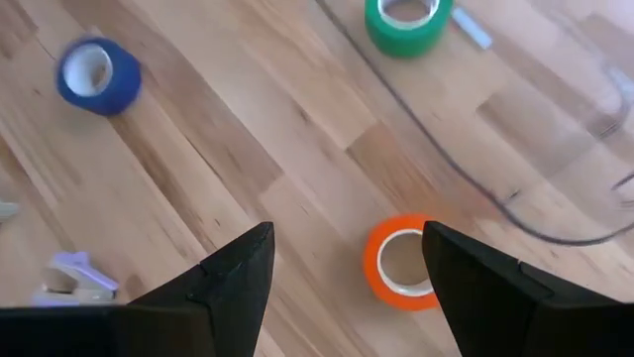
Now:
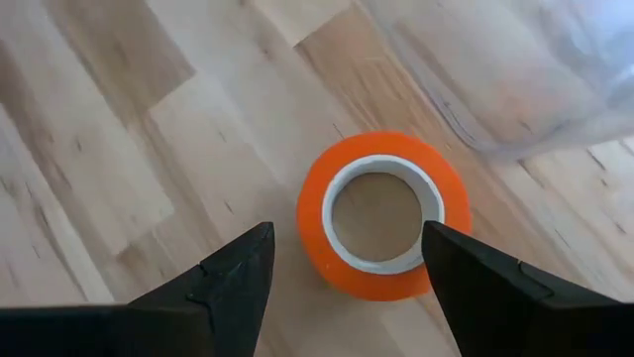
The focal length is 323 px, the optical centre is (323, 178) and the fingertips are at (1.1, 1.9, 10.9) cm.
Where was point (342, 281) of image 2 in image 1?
[390, 300]
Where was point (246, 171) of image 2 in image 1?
[322, 232]
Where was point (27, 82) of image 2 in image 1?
[180, 185]
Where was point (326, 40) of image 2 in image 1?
[364, 145]
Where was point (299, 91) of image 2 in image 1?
[351, 180]
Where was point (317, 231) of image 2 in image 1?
[374, 271]
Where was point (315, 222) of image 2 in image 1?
[373, 265]
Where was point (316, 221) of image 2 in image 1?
[373, 264]
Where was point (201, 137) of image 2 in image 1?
[293, 213]
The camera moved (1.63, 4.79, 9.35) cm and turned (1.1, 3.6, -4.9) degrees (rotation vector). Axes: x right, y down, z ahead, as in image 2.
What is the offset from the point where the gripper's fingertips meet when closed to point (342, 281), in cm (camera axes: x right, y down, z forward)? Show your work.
Match in image 1: (390, 300)
Lens distortion: small
Without the rotation = (390, 300) rotated by (-1.1, -3.6, 4.9) degrees = (359, 310)
Disparity in y = 310 - 281 = 29 px
Pixels from centre = 310 - 178 = 132 px
Depth = (focal length * move down - pixels from centre * move ahead) / disparity = (323 * 4.79 - 132 * 9.35) / 29 = (1547.17 - 1234.2) / 29 = 312.97 / 29 = 10.8 cm
Right of the camera = (x - centre x) * depth / focal length = (342 - 323) * 10.8 / 323 = 0.6 cm
Down from the camera = (y - centre y) * depth / focal length = (281 - 178) * 10.8 / 323 = 3.4 cm
From the fingertips = (right, down, depth) - fingertips = (0.6, 3.4, 10.8) - (1.1, 1.9, 10.9) = (-0.5, 1.5, -0.1) cm
Between the fingers? maybe
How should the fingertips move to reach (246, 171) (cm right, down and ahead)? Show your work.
Match in image 1: (322, 232)
Lens distortion: small
Without the rotation = (322, 232) rotated by (-1.1, -3.6, 4.9) degrees = (297, 237)
Disparity in y = 237 - 171 = 66 px
Pixels from centre = 237 - 178 = 59 px
Depth = (focal length * move down - pixels from centre * move ahead) / disparity = (323 * 4.79 - 59 * 9.35) / 66 = (1547.17 - 551.65) / 66 = 995.52 / 66 = 15.1 cm
Right of the camera = (x - centre x) * depth / focal length = (246 - 323) * 15.1 / 323 = -3.6 cm
Down from the camera = (y - centre y) * depth / focal length = (171 - 178) * 15.1 / 323 = -0.3 cm
From the fingertips = (right, down, depth) - fingertips = (-3.6, -0.3, 15.1) - (1.1, 1.9, 10.9) = (-4.7, -2.2, 4.2) cm
Between the fingers? no
